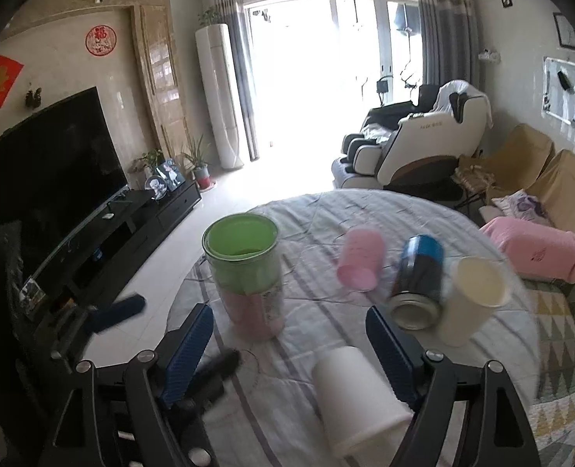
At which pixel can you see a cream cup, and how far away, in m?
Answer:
x=475, y=298, 0.16 meters
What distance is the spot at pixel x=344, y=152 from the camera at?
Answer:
About 1.92 meters
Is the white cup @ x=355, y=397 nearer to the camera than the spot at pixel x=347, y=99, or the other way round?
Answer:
The white cup @ x=355, y=397
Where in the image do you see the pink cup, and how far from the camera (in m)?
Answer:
x=361, y=259, 0.27 meters
